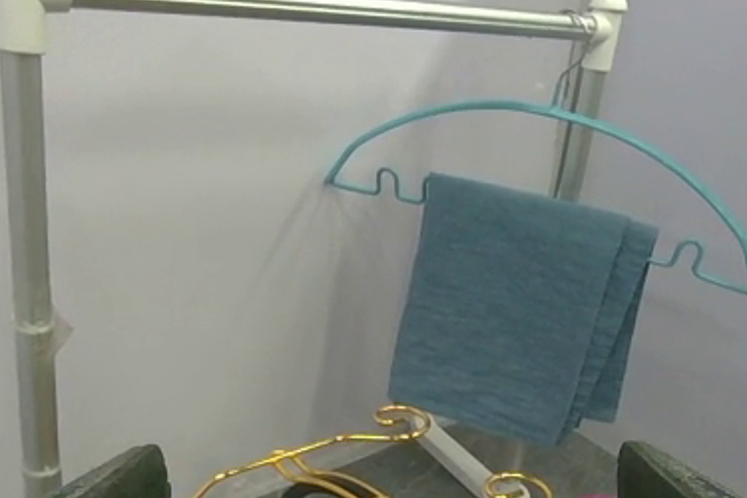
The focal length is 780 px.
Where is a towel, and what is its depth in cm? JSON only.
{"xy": [528, 279], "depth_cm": 71.3}
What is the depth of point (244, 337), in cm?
80.0
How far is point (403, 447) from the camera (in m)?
1.014
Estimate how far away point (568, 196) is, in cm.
104.9
